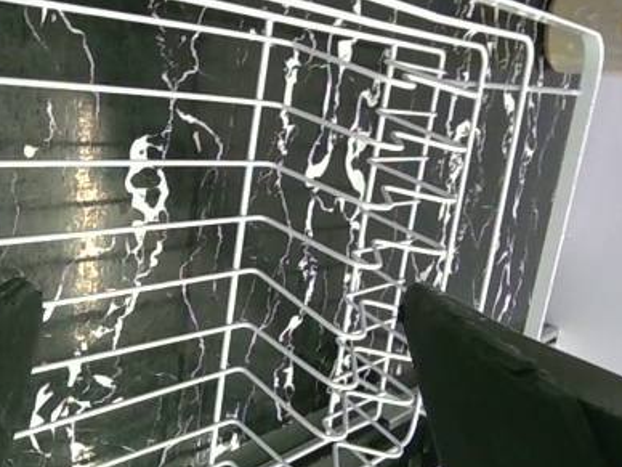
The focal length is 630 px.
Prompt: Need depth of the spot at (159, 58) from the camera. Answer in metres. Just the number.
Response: 0.286

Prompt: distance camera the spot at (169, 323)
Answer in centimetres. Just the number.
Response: 33.3

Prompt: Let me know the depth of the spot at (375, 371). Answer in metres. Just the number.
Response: 0.500

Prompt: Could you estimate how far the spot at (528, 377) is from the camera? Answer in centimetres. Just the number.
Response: 9.4

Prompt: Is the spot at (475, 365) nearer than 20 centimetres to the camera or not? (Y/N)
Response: Y

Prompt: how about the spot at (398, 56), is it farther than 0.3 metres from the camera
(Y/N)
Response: Y

